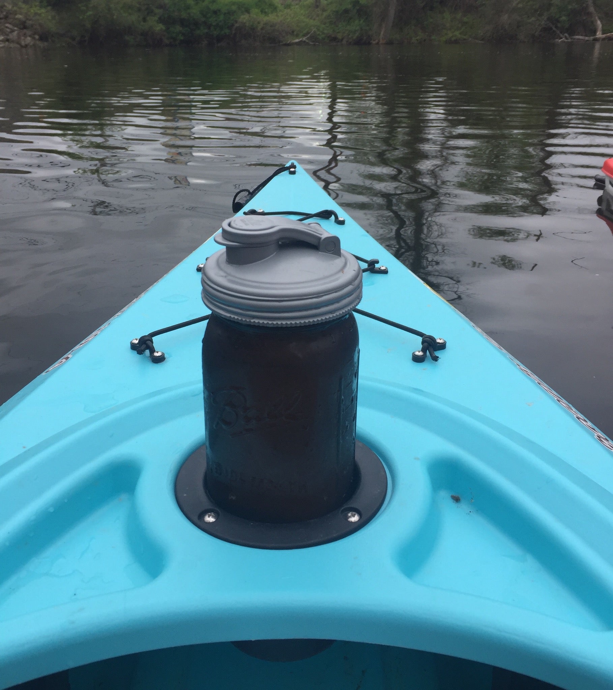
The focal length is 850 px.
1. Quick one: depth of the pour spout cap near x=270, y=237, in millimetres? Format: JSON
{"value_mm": 477}
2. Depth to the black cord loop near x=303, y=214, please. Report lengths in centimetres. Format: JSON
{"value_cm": 117.0}
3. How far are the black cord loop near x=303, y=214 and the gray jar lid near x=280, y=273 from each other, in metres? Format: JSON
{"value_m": 0.710}
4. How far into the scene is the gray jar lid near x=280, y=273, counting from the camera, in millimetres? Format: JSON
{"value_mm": 473}
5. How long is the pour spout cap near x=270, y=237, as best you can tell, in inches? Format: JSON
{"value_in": 2.7}
